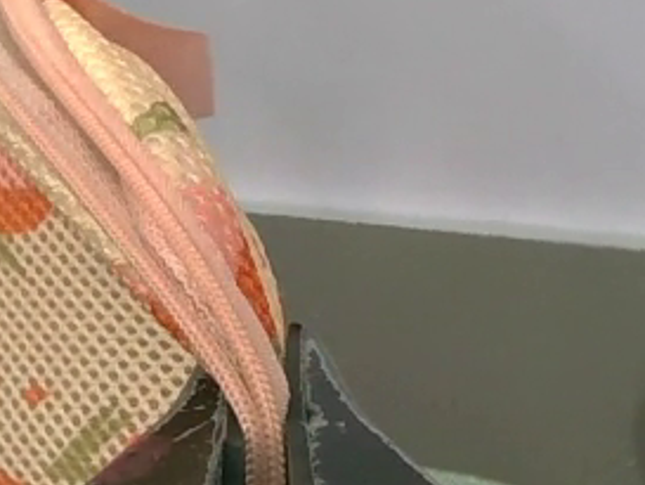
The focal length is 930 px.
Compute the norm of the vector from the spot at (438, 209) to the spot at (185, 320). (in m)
0.60 m
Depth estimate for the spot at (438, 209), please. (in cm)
70 cm
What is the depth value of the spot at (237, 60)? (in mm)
683 mm
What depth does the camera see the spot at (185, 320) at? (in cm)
12 cm
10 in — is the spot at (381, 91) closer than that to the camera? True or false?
False
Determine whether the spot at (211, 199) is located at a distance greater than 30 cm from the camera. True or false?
False
